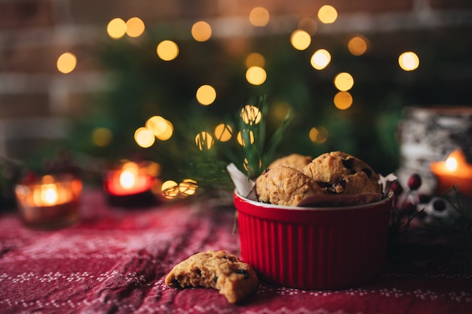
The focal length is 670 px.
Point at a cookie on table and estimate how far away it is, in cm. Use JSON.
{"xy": [215, 274], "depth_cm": 40.6}
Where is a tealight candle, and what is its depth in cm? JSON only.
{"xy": [49, 201], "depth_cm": 53.2}
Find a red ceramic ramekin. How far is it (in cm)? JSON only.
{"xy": [314, 242], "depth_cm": 40.2}
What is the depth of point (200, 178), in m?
0.471
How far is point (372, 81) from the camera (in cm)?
61.1
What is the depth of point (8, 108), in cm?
74.9
